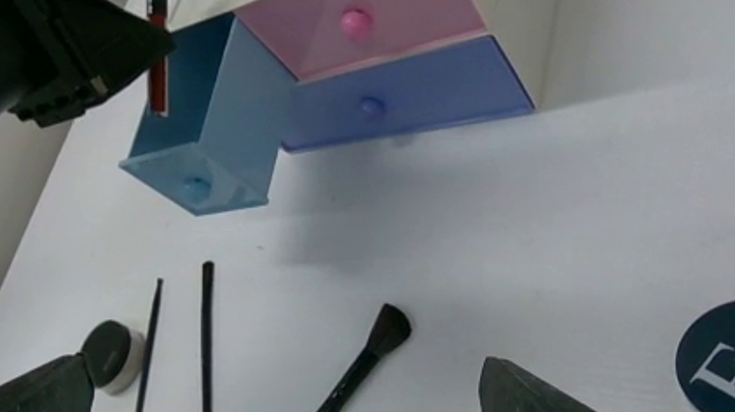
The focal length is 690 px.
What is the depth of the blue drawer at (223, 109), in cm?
46.4
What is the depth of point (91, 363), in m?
0.606
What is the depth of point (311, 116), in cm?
53.9
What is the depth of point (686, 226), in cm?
37.2
